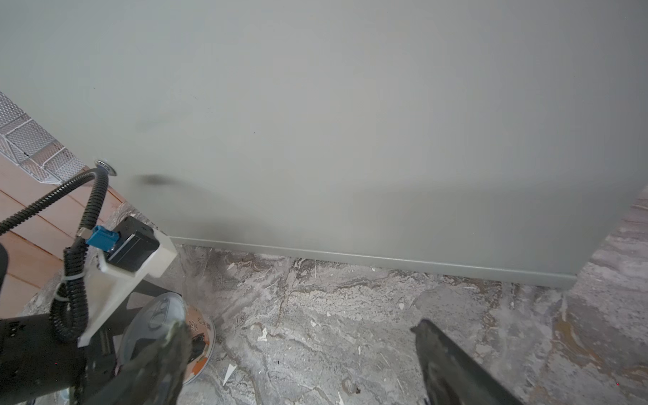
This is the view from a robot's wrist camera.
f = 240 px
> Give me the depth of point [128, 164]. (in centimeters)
26.6
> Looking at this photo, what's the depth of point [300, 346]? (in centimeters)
25.5
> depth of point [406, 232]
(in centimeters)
22.7
